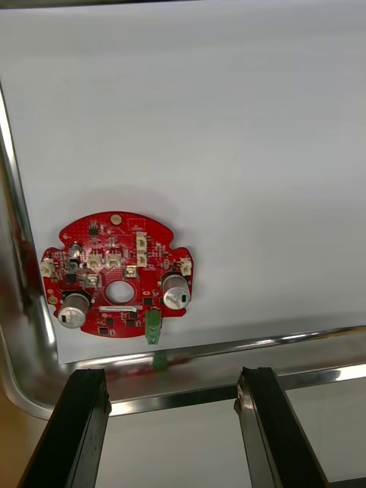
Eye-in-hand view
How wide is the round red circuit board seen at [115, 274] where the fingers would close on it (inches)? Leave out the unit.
3.6
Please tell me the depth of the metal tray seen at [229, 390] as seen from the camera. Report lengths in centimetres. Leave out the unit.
18.8
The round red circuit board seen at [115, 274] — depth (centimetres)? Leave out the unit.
18.2
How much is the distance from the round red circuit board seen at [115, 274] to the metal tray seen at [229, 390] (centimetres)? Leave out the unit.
10.2
